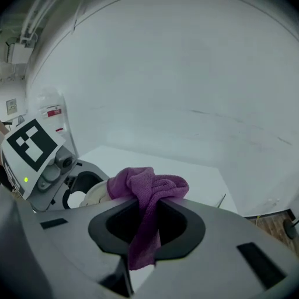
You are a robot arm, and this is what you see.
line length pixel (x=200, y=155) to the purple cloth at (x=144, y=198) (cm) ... 56.6
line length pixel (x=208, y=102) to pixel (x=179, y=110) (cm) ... 17.7
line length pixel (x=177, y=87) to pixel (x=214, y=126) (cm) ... 30.8
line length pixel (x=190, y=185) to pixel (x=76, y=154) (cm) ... 120.3
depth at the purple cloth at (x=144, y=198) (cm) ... 7.8
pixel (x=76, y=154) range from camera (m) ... 0.904
